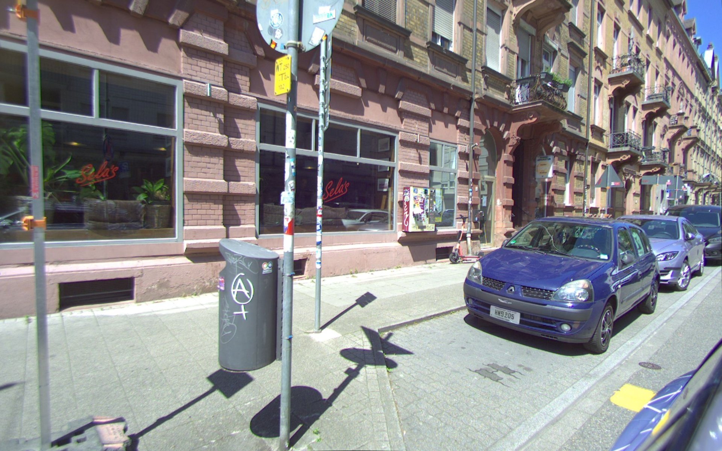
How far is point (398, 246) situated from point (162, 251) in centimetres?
506

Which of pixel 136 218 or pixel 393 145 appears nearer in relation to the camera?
pixel 136 218

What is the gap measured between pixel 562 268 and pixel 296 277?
4.41m

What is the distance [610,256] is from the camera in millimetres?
4369

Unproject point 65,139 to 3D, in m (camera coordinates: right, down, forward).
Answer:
(-5.91, -1.61, 7.60)

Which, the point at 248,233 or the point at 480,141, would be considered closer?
the point at 248,233

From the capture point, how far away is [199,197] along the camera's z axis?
5.69 metres

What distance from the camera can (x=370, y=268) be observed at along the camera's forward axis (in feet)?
26.4

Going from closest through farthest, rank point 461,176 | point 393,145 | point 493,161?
1. point 393,145
2. point 461,176
3. point 493,161

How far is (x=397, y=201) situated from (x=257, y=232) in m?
3.50

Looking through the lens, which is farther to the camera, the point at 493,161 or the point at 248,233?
the point at 493,161

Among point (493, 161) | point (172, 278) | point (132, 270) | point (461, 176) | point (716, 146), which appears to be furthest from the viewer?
point (716, 146)

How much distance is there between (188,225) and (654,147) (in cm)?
2654

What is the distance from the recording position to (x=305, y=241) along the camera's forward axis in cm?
711

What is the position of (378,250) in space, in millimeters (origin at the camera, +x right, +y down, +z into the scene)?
(498, 631, 8220)

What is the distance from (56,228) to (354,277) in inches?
186

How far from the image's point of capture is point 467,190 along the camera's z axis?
1043 centimetres

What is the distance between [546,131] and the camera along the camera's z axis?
12.7 meters

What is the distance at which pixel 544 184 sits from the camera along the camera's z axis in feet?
47.6

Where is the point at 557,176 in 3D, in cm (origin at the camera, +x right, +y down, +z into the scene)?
(776, -165, 1439)

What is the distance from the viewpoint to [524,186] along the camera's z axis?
42.6 feet

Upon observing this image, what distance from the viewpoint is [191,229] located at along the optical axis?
18.4 ft

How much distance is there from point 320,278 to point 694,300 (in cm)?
664
